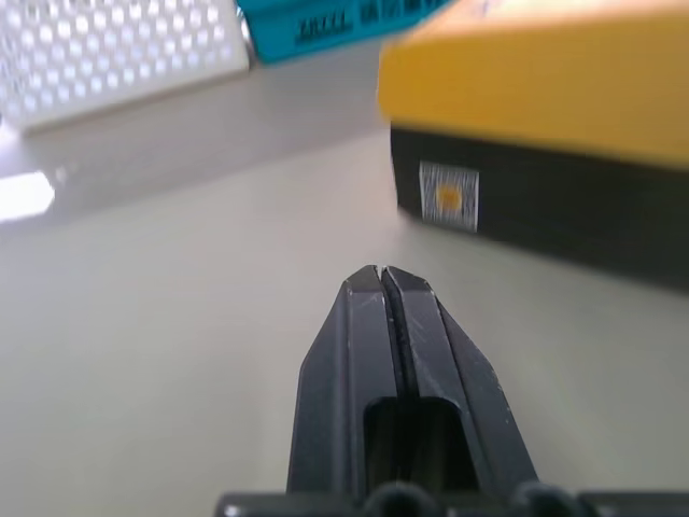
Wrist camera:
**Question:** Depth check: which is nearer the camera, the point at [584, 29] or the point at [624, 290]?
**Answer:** The point at [584, 29]

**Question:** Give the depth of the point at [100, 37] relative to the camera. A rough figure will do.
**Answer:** 30 centimeters

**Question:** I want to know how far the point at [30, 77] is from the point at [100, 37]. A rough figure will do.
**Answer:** 6 centimeters

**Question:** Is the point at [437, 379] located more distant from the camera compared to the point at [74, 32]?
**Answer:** No

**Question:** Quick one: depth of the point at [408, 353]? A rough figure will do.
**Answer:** 7 centimeters

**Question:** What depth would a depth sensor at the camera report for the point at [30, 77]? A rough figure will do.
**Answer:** 31 centimeters

